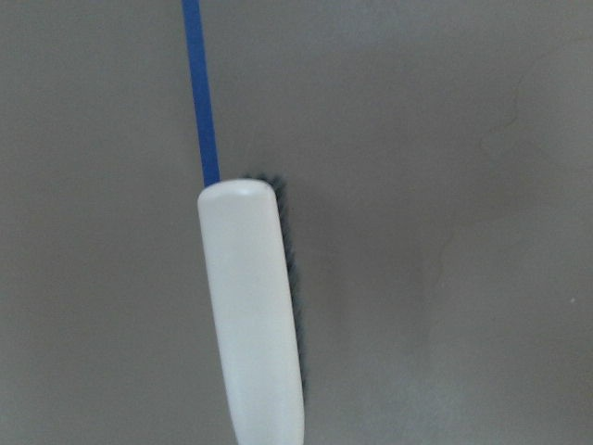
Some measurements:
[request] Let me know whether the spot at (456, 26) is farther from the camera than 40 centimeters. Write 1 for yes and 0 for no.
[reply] 0
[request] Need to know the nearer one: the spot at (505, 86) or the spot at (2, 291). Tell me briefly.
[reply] Looks like the spot at (505, 86).
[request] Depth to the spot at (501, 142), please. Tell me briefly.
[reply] Roughly 23.7 centimeters.
